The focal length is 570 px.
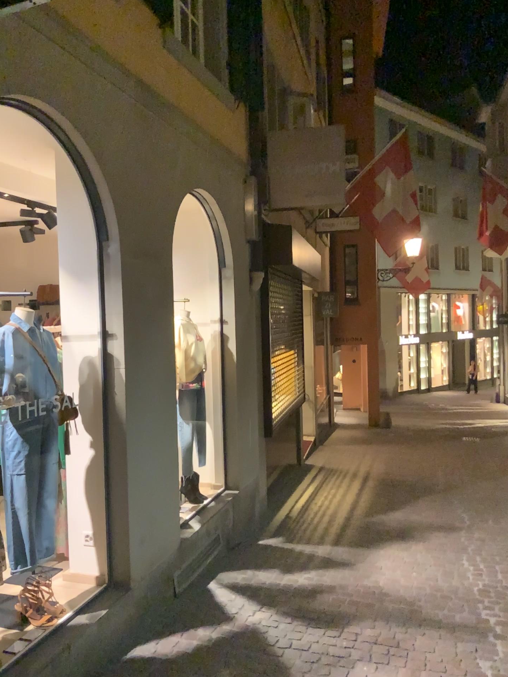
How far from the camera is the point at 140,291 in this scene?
3478 mm

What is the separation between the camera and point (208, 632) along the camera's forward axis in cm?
330

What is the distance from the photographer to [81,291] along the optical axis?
11.0 feet

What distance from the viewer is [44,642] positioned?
276 cm

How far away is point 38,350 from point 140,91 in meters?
1.73

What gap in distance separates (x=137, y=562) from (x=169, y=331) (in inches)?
55.9

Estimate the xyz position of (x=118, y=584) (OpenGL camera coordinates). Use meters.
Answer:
(-0.80, -1.44, -3.34)

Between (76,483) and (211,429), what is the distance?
1.85m

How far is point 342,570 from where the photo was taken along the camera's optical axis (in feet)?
14.1

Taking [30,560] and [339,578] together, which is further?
[339,578]

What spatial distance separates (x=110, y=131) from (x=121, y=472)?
199cm

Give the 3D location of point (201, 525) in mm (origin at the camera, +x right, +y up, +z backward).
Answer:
(-415, -1469, -4462)

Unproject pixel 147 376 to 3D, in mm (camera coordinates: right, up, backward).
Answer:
(-658, -236, -3512)

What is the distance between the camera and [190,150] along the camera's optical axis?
14.0ft

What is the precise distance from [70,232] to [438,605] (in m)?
3.35

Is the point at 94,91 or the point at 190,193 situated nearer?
the point at 94,91

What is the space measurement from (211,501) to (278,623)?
1490mm

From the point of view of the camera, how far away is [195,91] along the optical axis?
446 centimetres

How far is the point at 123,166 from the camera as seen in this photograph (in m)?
3.36

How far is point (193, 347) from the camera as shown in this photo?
15.9 ft
